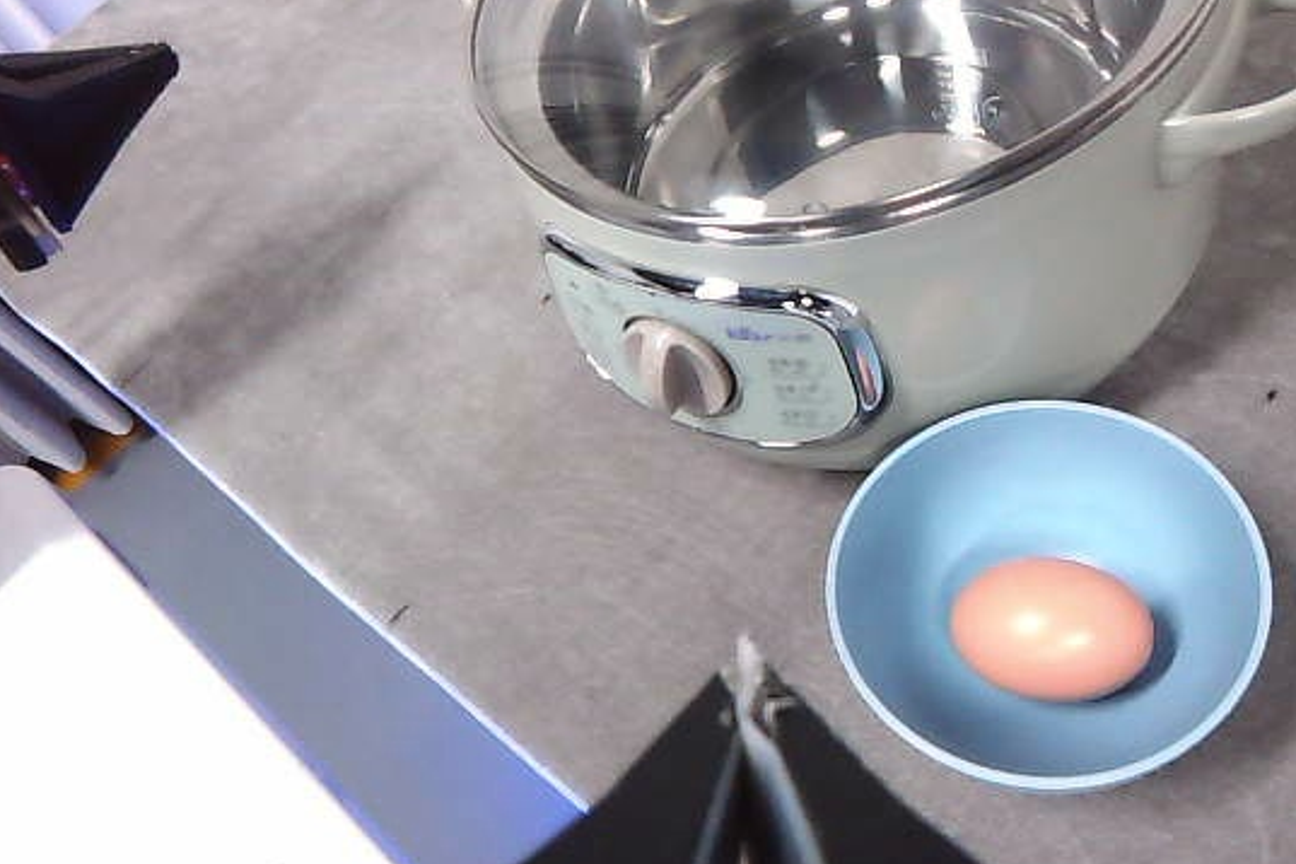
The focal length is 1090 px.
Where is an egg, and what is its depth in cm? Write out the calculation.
Location: (1053, 628)
Edge pixels: (949, 621), (1153, 638)
Size in the image = √((1153 - 949)² + (638 - 621)²) = 205 px
True size ≈ 6.0 cm
Distance from the camera = focal length · true size / size in the image = 1090 · 6.0 / 205 = 31.9 cm
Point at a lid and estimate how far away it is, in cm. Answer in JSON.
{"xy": [850, 44], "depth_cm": 44.9}
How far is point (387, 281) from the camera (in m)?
0.520
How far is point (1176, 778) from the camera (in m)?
0.325
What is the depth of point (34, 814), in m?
0.410
